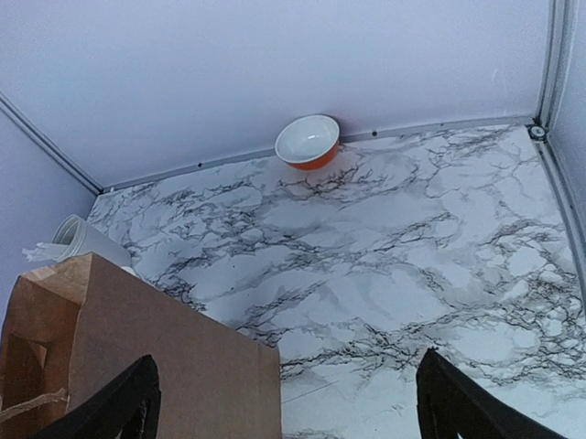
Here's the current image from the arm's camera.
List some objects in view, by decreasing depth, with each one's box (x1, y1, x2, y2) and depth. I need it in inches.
orange and white bowl: [275, 115, 340, 170]; 22.5 in
white cup: [52, 215, 131, 266]; 20.4 in
brown cardboard box: [0, 254, 281, 439]; 9.6 in

